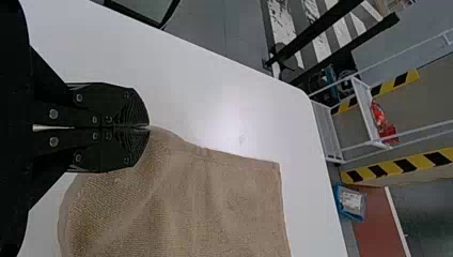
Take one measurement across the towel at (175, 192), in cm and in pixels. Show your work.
True span ≈ 30.1 cm
Edges: (66, 192), (281, 192)
Span in the image = 281 − 66 = 215 px
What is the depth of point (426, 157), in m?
1.567
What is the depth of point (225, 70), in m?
0.431
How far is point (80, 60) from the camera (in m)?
0.282
